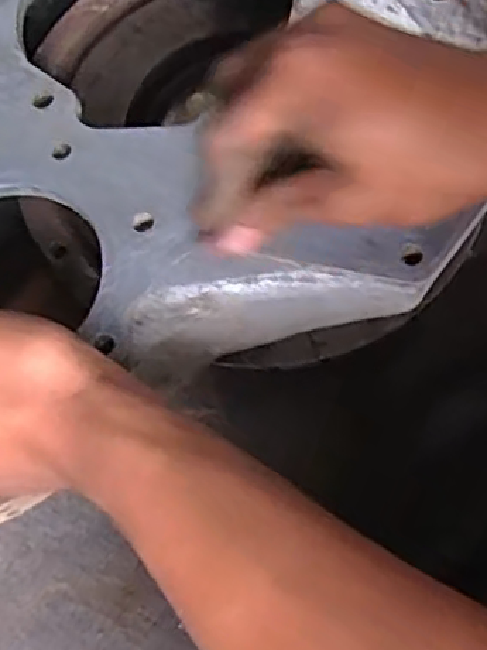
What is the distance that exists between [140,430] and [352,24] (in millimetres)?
167

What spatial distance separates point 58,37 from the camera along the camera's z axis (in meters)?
0.470

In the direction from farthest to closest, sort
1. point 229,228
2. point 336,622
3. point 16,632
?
1. point 16,632
2. point 229,228
3. point 336,622

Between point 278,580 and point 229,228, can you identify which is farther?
point 229,228

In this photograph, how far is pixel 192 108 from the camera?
0.490 metres

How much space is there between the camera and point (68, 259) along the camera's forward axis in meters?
0.431

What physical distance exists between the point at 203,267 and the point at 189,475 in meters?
0.117

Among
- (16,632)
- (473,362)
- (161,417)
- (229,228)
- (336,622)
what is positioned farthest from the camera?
(16,632)

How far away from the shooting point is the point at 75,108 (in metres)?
0.396

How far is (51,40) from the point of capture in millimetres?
470

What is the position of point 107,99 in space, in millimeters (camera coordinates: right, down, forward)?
(-80, -133, 473)

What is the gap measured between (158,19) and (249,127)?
0.693 ft

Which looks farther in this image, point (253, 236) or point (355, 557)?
point (253, 236)

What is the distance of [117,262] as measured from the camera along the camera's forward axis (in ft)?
1.173

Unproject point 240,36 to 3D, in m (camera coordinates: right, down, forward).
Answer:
(-0.002, -0.177, 0.486)

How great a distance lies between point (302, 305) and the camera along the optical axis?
1.191 ft

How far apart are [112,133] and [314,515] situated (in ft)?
0.695

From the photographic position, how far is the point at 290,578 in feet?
0.790

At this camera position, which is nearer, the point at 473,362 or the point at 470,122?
the point at 470,122

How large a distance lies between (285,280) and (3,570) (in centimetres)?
22.7

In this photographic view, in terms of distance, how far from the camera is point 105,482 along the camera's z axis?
0.275 m

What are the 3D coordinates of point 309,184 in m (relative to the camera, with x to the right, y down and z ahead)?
(0.026, -0.055, 0.316)
